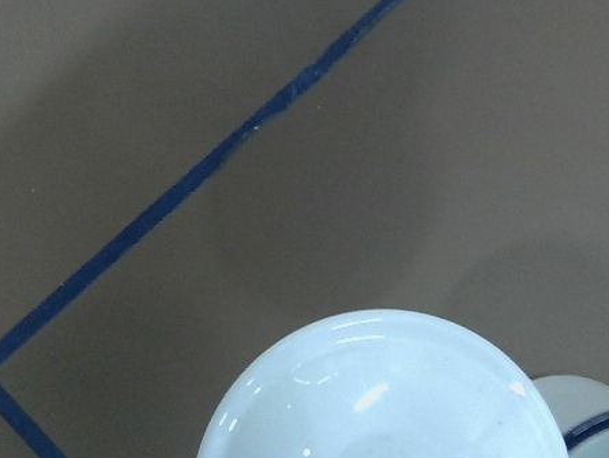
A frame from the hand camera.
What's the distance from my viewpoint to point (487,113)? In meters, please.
around 0.323 meters
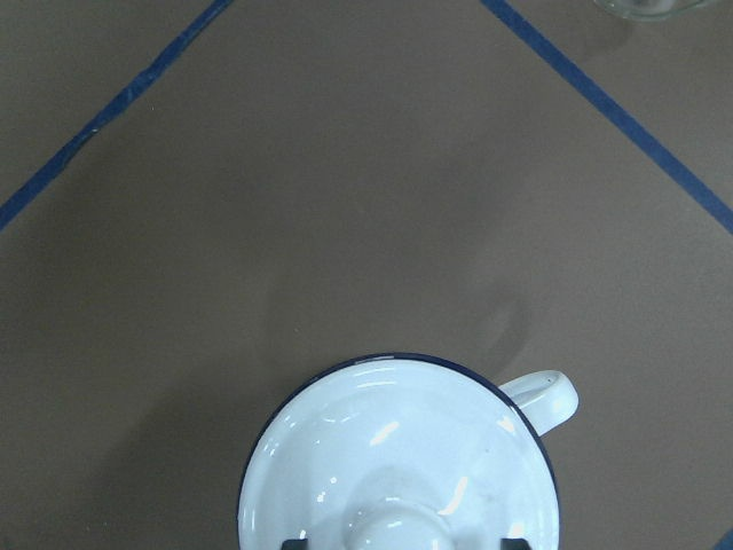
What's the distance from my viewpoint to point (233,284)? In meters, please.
around 0.286 meters
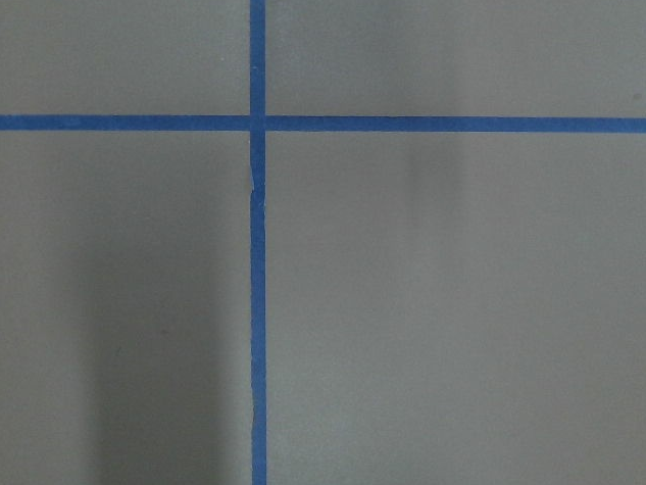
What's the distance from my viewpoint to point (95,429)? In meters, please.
around 0.324 meters
